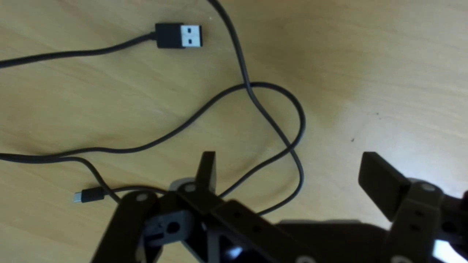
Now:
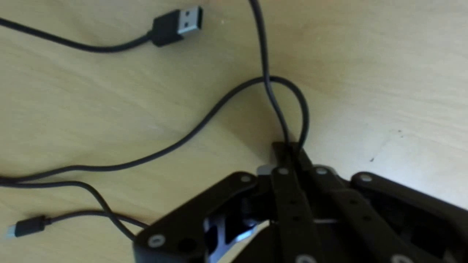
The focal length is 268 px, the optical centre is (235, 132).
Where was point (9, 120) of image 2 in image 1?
[38, 107]
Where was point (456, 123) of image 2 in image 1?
[431, 106]
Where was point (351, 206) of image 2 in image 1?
on the gripper
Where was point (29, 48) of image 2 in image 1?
[50, 46]
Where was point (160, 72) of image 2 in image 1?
[161, 64]
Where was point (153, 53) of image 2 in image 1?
[154, 49]
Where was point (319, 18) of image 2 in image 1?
[299, 13]
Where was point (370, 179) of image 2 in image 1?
on the gripper
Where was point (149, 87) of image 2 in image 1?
[152, 77]
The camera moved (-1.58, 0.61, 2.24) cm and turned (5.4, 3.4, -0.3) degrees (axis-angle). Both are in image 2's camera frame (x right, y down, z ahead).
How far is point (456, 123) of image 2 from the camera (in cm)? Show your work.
In image 1: (431, 106)
Lens distortion: small
Corrected for the turn = (431, 106) rotated by (-5.4, -3.4, 0.3) degrees = (407, 133)
Parallax in x = 407 - 456 = -49 px
Pixels from centre = 407 - 235 = 172 px
Depth = (focal length · move right - pixels from centre · move ahead) / parallax = (268 · (-1.58) - 172 · 2.24) / (-49) = (-423.44 - 385.28) / (-49) = -808.72 / (-49) = 16.5 cm
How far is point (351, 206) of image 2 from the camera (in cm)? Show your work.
In image 1: it moves with the camera, so can't triangulate
Estimated depth ≈ 9.4 cm
